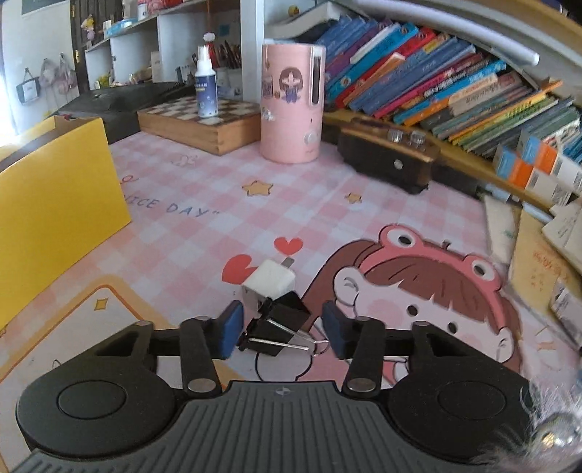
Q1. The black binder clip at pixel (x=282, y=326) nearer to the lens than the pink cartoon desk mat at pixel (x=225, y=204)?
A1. yes

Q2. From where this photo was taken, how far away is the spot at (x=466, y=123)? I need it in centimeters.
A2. About 33.0cm.

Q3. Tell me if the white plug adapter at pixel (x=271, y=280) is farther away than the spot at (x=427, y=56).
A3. no

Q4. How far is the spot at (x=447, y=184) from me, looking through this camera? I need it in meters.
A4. Somewhere near 0.345m.

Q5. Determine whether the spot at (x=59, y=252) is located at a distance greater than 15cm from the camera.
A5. yes

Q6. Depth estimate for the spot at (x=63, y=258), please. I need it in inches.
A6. It's about 7.7in away.

